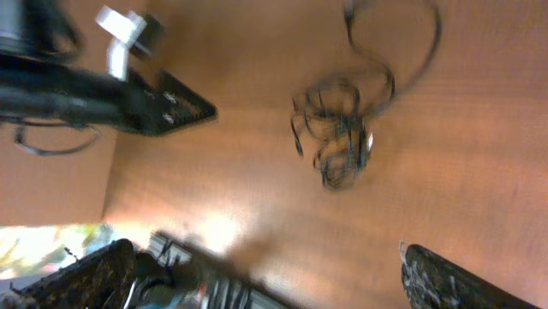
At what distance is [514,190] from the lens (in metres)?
0.291

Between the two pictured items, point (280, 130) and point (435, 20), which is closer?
point (435, 20)

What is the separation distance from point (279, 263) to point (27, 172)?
768 millimetres

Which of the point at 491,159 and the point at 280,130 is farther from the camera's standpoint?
the point at 280,130

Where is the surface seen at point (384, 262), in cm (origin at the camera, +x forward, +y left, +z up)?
(36.0, -14.8, -14.1)

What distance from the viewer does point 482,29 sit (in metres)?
0.329

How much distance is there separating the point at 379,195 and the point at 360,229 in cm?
5.5

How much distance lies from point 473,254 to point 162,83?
37.8 cm

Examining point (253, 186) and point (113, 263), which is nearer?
point (113, 263)

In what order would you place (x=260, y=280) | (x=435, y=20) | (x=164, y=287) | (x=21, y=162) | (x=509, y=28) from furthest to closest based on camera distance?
(x=21, y=162) → (x=260, y=280) → (x=164, y=287) → (x=435, y=20) → (x=509, y=28)

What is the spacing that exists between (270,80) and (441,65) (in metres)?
0.286

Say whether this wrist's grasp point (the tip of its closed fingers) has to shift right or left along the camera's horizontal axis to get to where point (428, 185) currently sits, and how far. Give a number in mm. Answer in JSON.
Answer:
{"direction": "right", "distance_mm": 194}

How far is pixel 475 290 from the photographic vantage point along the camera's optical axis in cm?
6.3

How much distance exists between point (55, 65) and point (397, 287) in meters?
0.453

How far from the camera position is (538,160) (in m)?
0.283

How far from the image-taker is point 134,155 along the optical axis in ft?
2.741

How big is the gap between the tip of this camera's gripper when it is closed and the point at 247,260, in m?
0.440

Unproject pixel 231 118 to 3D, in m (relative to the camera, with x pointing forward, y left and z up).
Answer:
(0.587, 0.084, 0.076)

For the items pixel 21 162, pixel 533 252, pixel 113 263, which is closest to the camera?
pixel 113 263

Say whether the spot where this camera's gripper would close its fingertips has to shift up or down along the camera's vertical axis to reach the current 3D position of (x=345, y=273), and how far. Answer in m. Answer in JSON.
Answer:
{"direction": "down", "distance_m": 0.133}

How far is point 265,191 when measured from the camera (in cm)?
50.1

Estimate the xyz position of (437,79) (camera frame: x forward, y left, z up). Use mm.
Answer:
(352, -212, 95)

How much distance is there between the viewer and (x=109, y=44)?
0.882 metres

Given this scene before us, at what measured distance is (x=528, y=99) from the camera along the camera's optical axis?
0.294m

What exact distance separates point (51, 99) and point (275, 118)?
33.2 centimetres

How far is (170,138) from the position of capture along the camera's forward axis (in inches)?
28.48

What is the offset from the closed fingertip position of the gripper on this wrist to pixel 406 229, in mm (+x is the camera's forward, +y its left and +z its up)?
(255, -170, -61)
